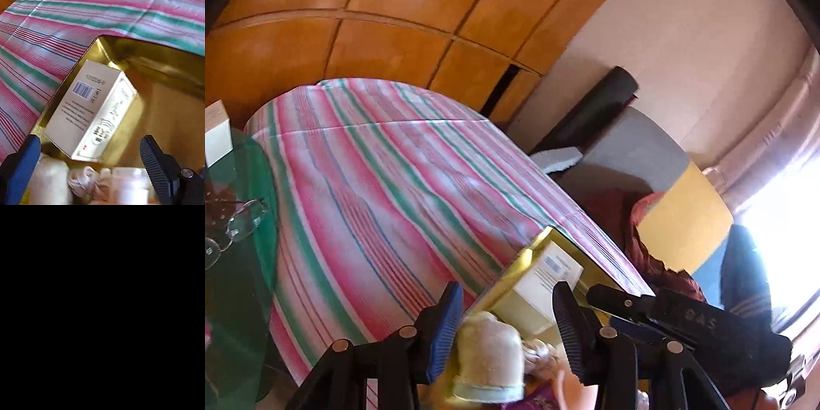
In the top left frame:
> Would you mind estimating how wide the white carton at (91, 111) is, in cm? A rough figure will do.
7 cm
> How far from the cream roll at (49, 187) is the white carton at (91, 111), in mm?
94 mm
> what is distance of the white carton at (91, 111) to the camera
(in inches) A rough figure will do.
7 in
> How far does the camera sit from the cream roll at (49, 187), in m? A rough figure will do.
0.16 m
